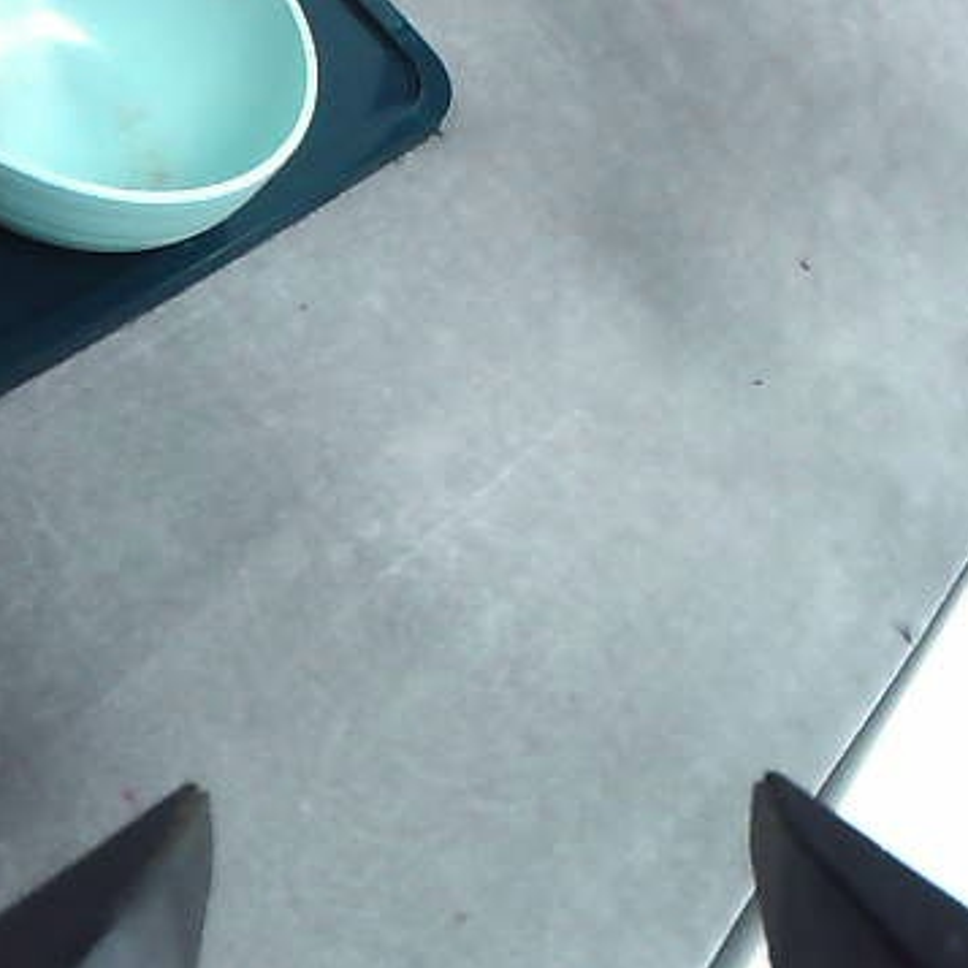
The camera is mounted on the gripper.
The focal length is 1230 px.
> Is the bowl at (90, 55) found on the right side of the jaws from the camera's view?
no
> How far ahead, along the approach direction, is the bowl at (90, 55) from the gripper fingers?
304mm
> Report the bowl at (90, 55)'s offset above or below the gripper's aim line in the end effector's frame.
72mm up
